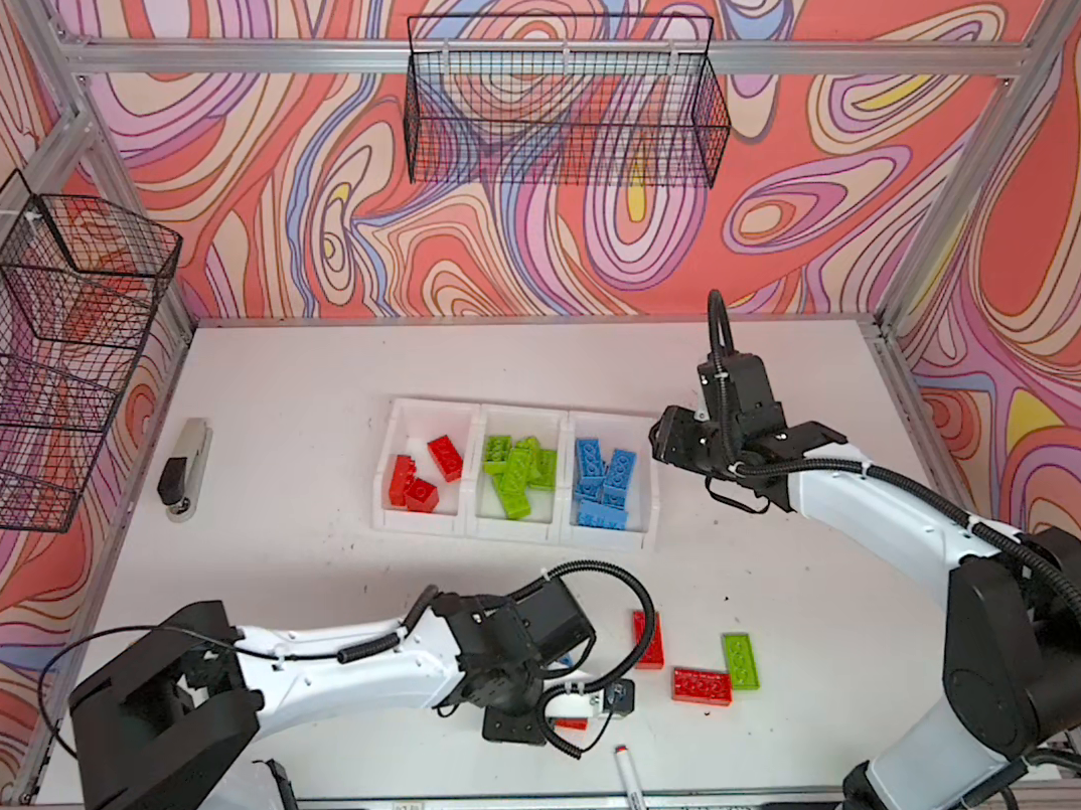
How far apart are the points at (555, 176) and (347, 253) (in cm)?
35.3
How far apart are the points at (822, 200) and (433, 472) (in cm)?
71.3
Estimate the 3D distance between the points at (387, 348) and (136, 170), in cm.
44.4
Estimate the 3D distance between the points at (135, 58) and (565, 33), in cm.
53.6
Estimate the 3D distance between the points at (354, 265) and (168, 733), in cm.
88.2
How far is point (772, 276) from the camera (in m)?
1.23
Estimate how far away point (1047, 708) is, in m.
0.46
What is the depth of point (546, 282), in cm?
123.9
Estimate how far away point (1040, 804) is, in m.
0.79
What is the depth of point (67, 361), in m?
0.95
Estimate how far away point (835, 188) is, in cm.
111.1
